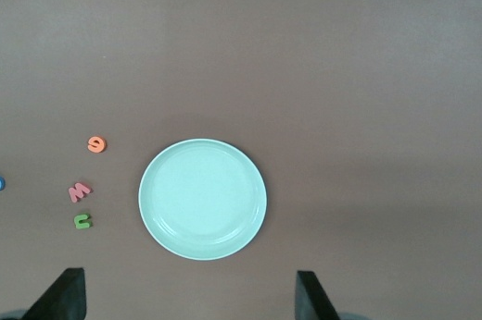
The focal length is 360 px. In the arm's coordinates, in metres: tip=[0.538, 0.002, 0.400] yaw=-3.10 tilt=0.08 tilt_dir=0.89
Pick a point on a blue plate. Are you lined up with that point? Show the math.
Blue plate: pixel (201, 189)
Going straight down, the gripper lands at: (220, 144)
Offset right in the picture: about -0.031 m
Offset up in the picture: about -0.076 m
Picture right, in the arm's axes = (cos(yaw), sin(yaw)) = (cos(-3.10), sin(-3.10)) = (-0.999, -0.042)
Picture up, in the arm's axes = (-sin(yaw), cos(yaw)) = (0.042, -0.999)
Move = offset right * picture right + offset up * picture up = -0.031 * (-0.999, -0.042) + (-0.076) * (0.042, -0.999) = (0.028, 0.077) m
New position = tip + move = (0.538, 0.002) + (0.028, 0.077) = (0.566, 0.079) m
Length of the move = sqrt(0.028^2 + 0.077^2) = 0.082 m
Lined up (within 0.02 m)? 0.082 >= 0.02, so no
